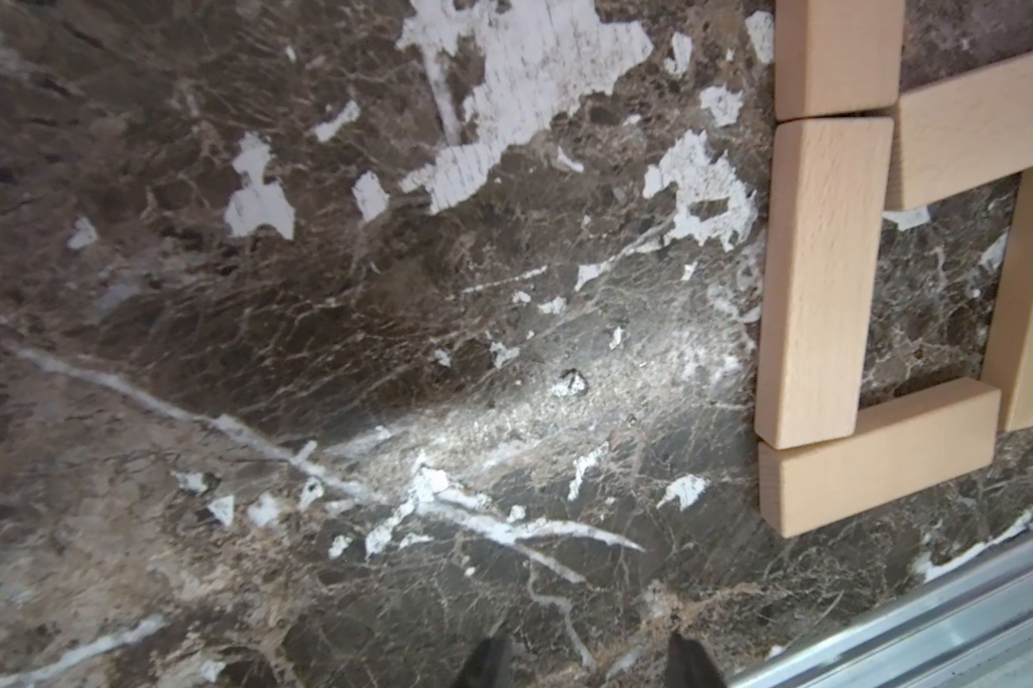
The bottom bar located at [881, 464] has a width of thirty-three millimetres.
